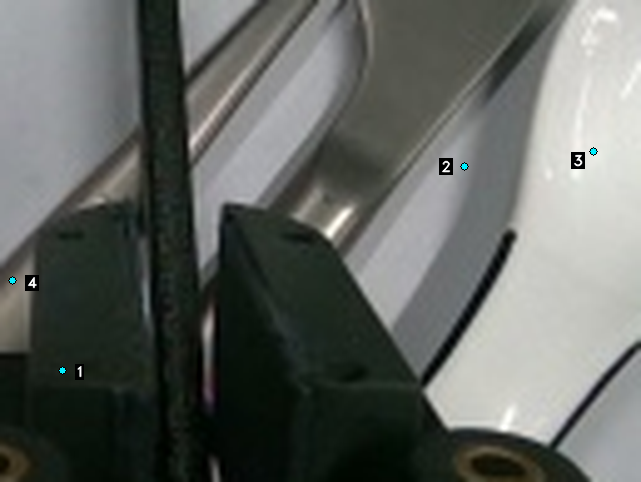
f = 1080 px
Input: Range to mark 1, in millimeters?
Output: Estimated at 77 millimetres.
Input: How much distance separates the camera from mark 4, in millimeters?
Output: Maybe 119 millimetres.
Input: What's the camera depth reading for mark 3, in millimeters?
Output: About 140 millimetres from the camera.
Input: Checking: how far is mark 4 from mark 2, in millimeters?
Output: It's about 64 millimetres.
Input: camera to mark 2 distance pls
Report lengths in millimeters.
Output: Around 151 millimetres.
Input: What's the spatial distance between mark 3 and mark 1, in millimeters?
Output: ~84 millimetres
